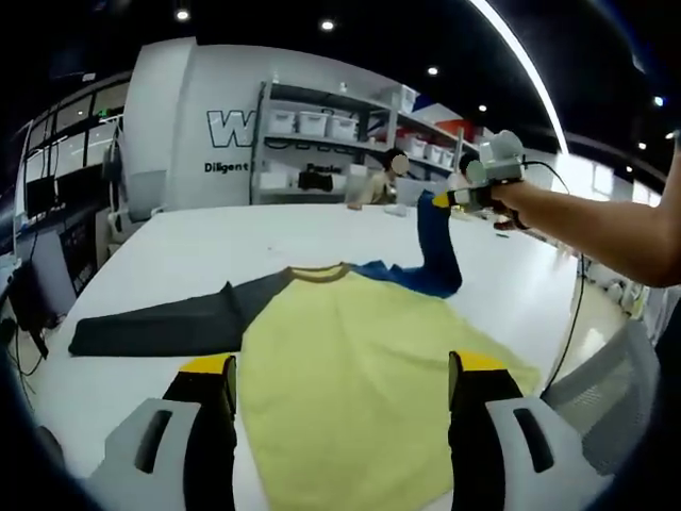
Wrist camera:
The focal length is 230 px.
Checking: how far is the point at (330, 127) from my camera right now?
2045 millimetres
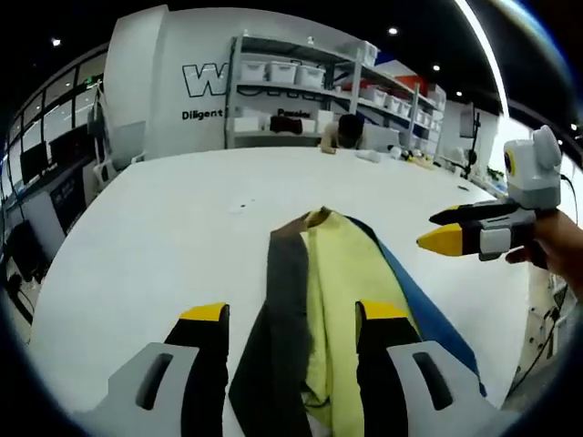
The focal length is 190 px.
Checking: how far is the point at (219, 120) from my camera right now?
2049 millimetres
